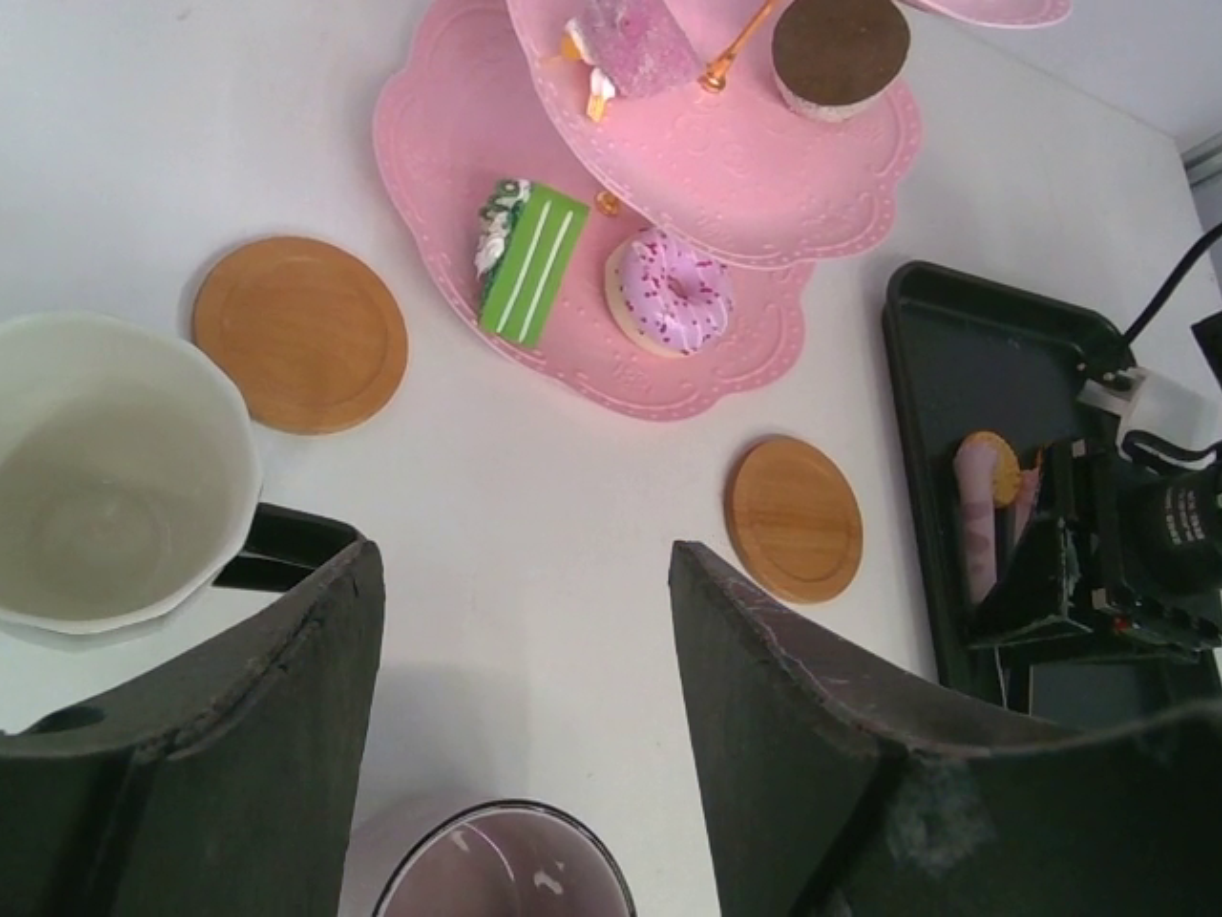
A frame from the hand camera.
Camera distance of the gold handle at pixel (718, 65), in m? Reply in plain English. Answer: From where the picture was taken, the gold handle at pixel (718, 65) is about 0.344 metres away.
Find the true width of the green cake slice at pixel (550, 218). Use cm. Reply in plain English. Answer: The breadth of the green cake slice at pixel (550, 218) is about 2.9 centimetres.
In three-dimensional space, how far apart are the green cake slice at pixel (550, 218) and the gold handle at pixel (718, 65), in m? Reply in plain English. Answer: The vector from the green cake slice at pixel (550, 218) to the gold handle at pixel (718, 65) has a length of 0.094 metres.
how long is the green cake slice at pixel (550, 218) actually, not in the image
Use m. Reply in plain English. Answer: The real-world length of the green cake slice at pixel (550, 218) comes to approximately 0.068 metres.
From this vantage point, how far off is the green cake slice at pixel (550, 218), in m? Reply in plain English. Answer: The distance from the camera to the green cake slice at pixel (550, 218) is 0.369 metres.
